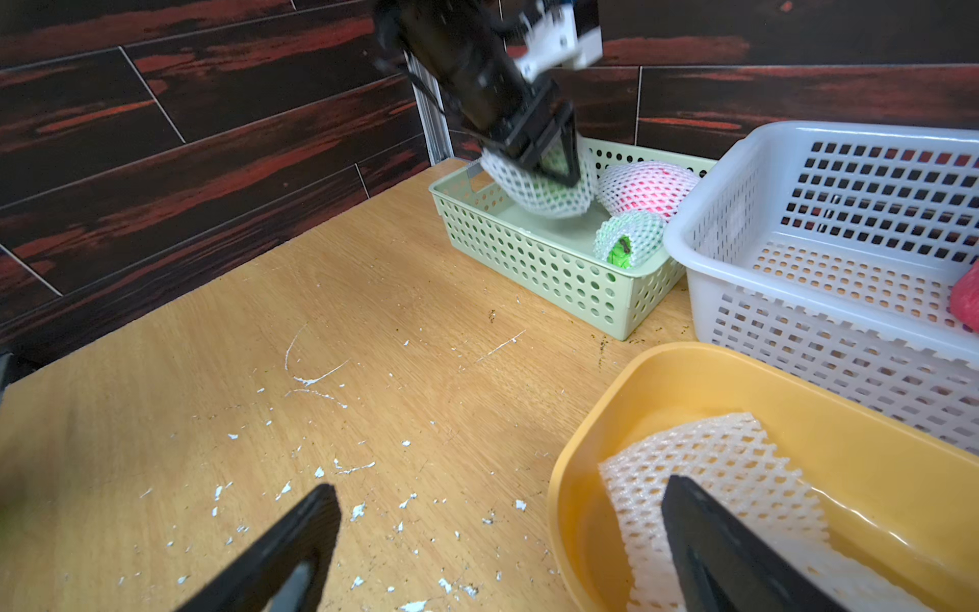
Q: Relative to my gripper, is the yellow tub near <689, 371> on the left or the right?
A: Right.
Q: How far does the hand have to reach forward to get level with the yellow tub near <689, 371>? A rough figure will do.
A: 13 cm.
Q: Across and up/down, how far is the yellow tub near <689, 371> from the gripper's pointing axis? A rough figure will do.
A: 13 cm right / 5 cm down.
